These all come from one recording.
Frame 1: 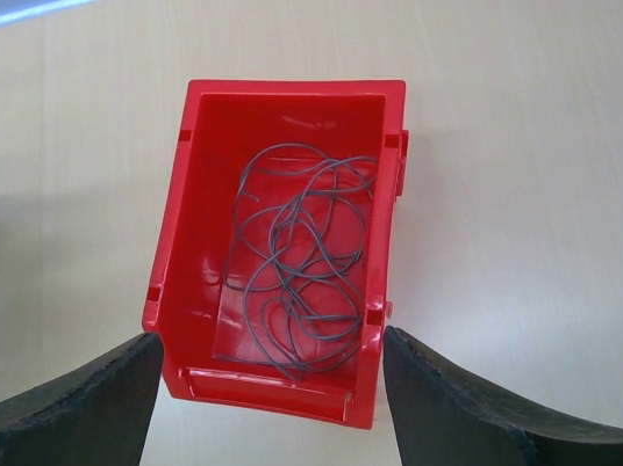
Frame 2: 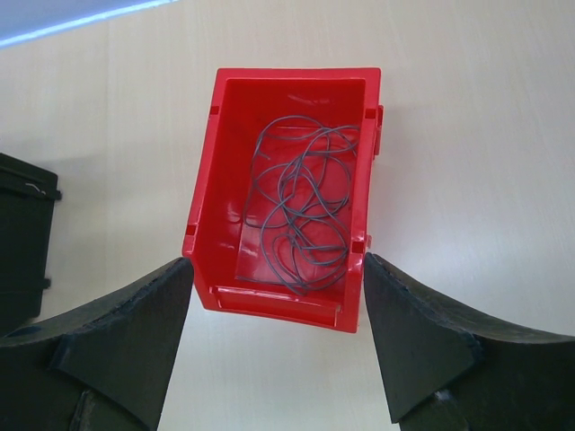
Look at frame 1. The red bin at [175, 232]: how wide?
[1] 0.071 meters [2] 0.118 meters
[2]
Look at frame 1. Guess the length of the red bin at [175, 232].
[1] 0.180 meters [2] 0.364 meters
[1]
